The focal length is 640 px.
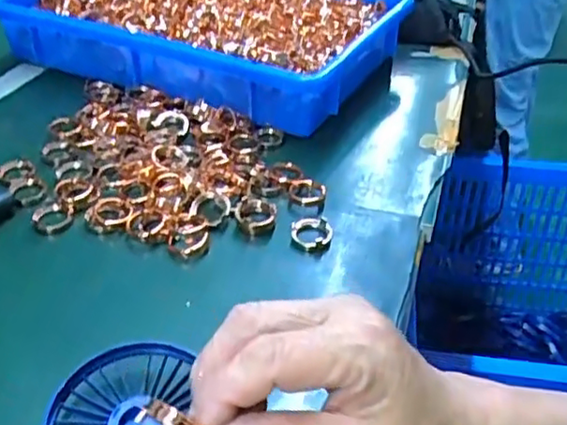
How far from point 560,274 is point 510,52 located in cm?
43.4

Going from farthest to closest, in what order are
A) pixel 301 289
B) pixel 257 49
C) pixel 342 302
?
1. pixel 257 49
2. pixel 301 289
3. pixel 342 302

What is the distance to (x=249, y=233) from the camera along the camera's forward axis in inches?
17.35

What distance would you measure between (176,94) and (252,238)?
7.53 inches

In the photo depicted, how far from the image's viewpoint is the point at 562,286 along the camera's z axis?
124.3cm

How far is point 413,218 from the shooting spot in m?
0.46

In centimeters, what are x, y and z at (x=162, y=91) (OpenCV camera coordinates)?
(-10.8, -10.8, 57.4)

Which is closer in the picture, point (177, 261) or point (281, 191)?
point (177, 261)

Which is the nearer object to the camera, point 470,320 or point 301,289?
point 301,289

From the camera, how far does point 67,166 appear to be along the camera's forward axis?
49.3cm

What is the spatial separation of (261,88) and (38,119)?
7.52 inches

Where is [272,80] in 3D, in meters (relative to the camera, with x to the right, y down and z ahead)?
(-0.009, -0.104, 0.505)

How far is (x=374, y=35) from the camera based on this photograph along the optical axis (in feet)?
1.94

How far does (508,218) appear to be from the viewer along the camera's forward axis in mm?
1174

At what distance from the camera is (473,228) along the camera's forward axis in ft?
3.92

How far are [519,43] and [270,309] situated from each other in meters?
1.08

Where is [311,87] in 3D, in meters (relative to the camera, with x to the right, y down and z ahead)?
(0.022, -0.099, 0.506)

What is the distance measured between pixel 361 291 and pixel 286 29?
250 mm

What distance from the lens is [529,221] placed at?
1.17m

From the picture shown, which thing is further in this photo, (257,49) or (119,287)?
(257,49)

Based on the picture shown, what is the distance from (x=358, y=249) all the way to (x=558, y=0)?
965 mm

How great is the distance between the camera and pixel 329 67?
51.2 cm

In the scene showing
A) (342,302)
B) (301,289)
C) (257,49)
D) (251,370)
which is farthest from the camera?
(257,49)
